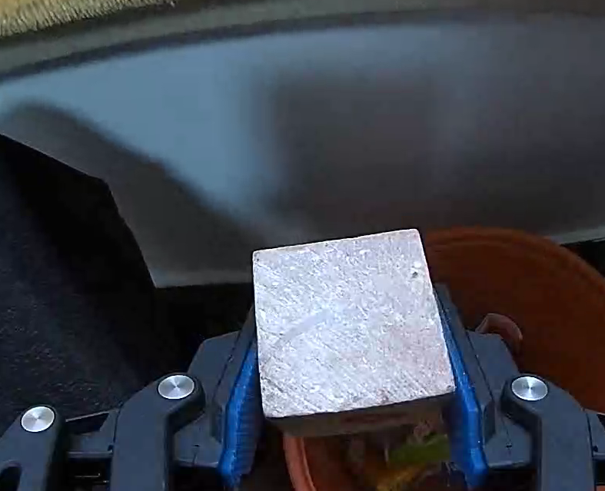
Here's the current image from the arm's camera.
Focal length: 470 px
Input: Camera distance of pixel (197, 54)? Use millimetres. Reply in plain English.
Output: Along the camera's viewing axis, pixel (197, 54) is 201 millimetres out.
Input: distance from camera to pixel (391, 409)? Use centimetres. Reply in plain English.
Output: The camera sees pixel (391, 409) at a depth of 8.3 centimetres.
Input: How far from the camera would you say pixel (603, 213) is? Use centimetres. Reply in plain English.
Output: Pixel (603, 213) has a depth from the camera of 39.8 centimetres.
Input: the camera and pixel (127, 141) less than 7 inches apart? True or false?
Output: False.
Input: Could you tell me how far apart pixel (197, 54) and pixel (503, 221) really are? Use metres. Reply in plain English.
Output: From pixel (197, 54) to pixel (503, 221) it is 0.311 metres.
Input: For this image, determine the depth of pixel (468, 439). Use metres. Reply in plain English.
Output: Relative to the camera, pixel (468, 439) sits at a depth of 0.072 metres.
